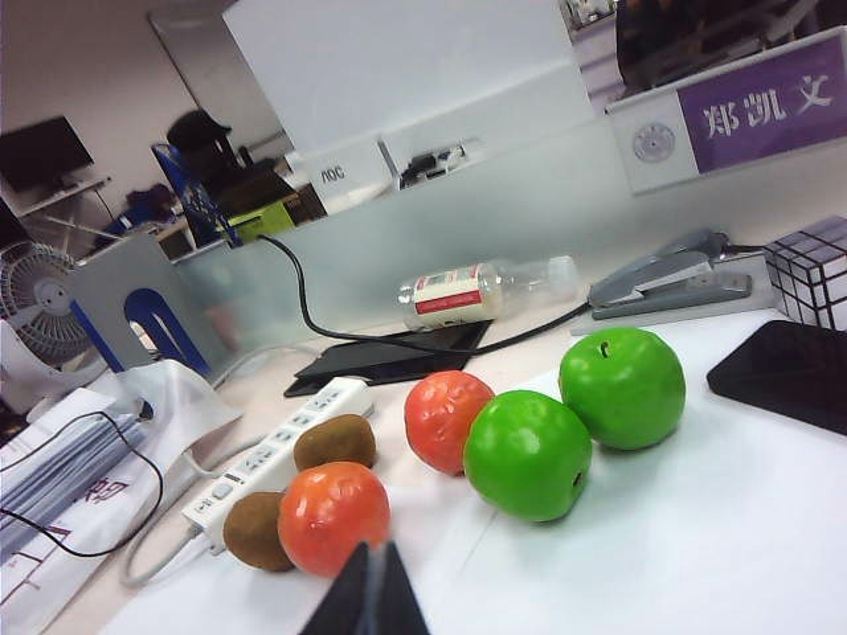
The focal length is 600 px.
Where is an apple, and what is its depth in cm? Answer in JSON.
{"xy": [622, 380], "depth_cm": 37.4}
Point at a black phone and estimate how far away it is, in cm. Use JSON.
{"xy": [786, 371], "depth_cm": 39.2}
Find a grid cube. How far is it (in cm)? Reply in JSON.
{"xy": [807, 261], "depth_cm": 40.9}
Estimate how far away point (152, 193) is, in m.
3.934
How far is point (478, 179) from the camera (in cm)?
64.6
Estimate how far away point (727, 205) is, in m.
0.555
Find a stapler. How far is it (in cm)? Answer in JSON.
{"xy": [678, 277], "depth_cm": 52.3}
